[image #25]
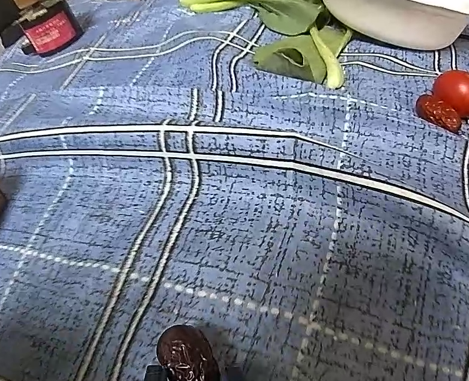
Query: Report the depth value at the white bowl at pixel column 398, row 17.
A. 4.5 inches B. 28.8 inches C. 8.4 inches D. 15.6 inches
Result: C.
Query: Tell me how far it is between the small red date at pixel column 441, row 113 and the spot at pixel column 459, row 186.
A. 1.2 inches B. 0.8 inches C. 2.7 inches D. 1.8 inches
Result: D.
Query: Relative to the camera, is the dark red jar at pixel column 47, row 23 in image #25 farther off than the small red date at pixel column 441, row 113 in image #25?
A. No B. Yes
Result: B.
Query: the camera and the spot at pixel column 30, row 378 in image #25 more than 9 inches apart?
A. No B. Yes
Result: A.
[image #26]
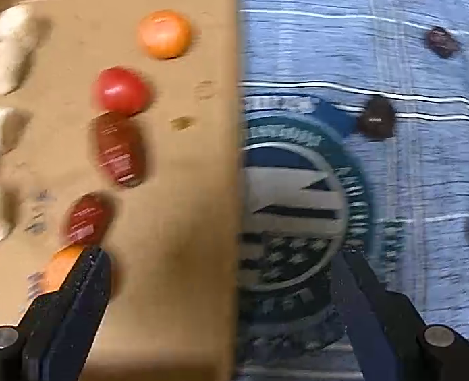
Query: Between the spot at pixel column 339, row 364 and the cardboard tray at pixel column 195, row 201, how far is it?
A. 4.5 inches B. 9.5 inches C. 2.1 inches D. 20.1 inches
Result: A.
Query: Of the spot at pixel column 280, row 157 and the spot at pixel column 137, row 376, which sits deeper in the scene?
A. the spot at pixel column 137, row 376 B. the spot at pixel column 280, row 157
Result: B.
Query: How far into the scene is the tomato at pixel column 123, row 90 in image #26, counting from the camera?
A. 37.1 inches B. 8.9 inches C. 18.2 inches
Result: B.
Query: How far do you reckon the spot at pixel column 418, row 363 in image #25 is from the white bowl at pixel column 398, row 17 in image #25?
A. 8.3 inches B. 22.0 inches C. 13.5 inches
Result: A.
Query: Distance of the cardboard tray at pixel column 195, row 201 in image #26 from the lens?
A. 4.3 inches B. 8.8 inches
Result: B.
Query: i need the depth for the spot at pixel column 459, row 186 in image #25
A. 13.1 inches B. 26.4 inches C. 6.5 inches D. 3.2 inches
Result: C.
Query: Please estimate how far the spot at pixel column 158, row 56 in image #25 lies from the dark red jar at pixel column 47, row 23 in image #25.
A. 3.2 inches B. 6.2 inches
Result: B.
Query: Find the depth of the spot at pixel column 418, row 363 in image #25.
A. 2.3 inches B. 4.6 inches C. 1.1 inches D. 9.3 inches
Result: B.
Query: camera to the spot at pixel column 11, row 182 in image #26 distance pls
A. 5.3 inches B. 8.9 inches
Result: B.
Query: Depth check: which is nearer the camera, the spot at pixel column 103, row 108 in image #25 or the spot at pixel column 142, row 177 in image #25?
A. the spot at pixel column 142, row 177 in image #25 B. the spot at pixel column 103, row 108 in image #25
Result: A.
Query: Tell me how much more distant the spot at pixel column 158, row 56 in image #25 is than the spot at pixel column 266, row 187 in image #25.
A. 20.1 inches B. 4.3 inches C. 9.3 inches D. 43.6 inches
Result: B.
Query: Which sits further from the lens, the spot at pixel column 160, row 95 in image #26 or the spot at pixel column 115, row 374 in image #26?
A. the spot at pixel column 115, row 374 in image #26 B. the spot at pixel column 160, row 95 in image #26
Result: B.
